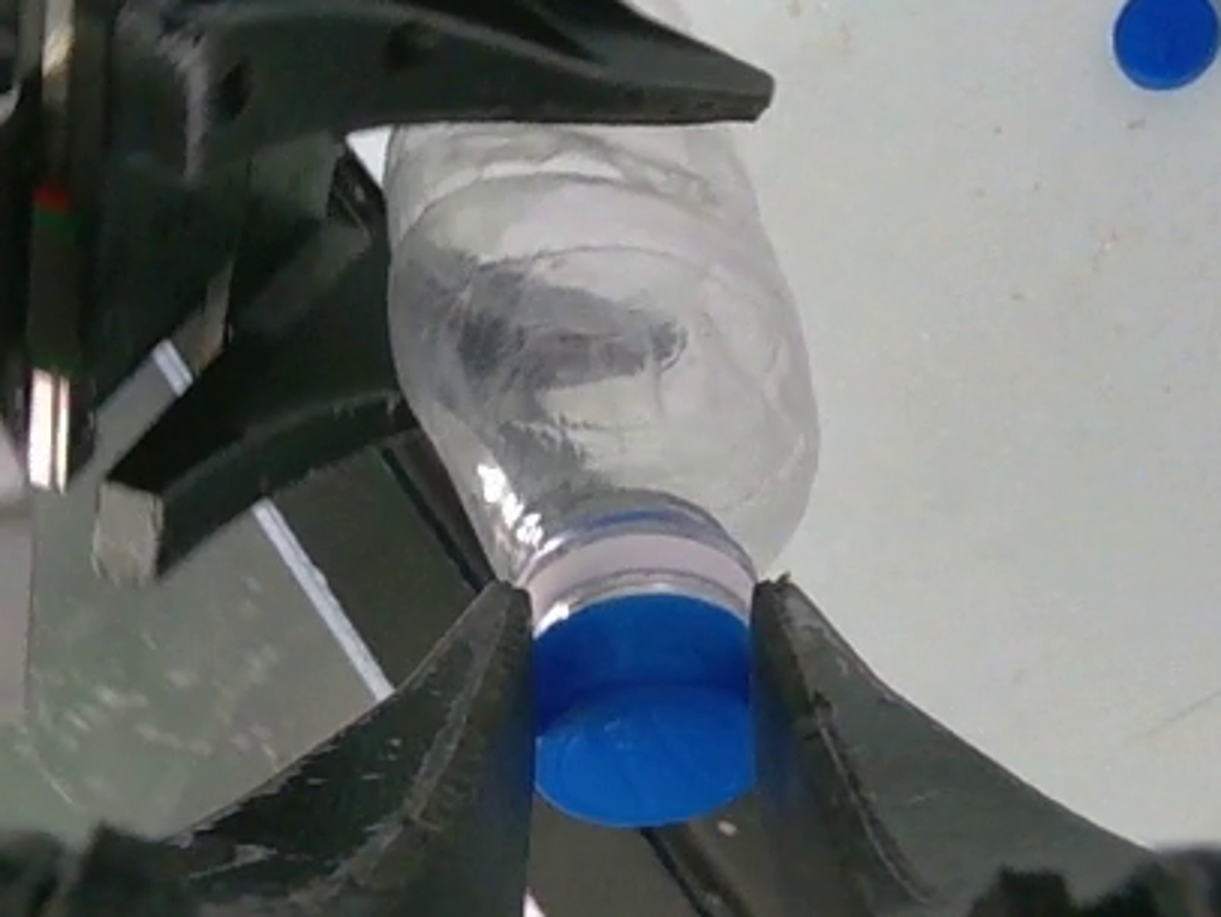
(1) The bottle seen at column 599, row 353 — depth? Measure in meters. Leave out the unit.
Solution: 0.177
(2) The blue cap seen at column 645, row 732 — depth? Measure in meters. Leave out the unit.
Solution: 0.144
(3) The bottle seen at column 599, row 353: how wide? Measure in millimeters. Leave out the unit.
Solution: 52
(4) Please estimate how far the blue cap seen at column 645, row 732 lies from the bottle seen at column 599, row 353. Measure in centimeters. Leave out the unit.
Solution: 5.6
